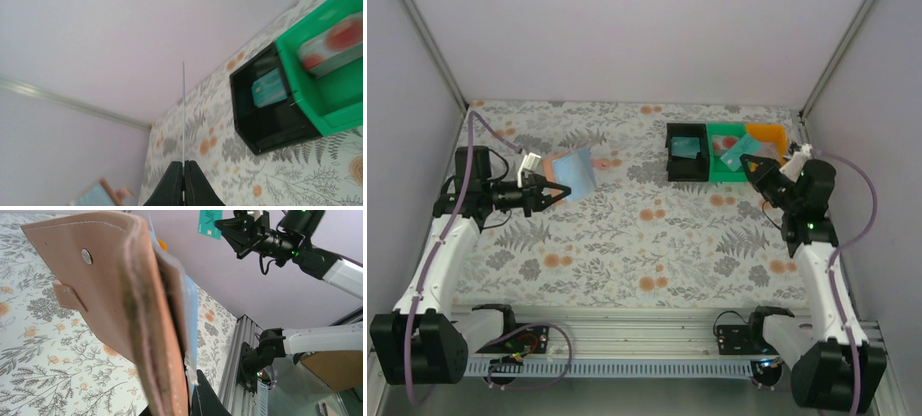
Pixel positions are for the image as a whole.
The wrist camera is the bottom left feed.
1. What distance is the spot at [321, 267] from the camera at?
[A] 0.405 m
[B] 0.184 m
A
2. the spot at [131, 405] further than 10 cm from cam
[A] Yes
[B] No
A
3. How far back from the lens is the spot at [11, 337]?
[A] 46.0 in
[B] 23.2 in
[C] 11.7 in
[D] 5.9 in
C
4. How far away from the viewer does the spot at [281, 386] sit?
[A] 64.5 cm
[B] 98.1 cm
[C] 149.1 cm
A
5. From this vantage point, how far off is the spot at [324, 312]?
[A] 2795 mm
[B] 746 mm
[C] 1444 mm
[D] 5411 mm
B
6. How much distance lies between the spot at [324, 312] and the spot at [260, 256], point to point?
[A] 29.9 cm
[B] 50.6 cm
B
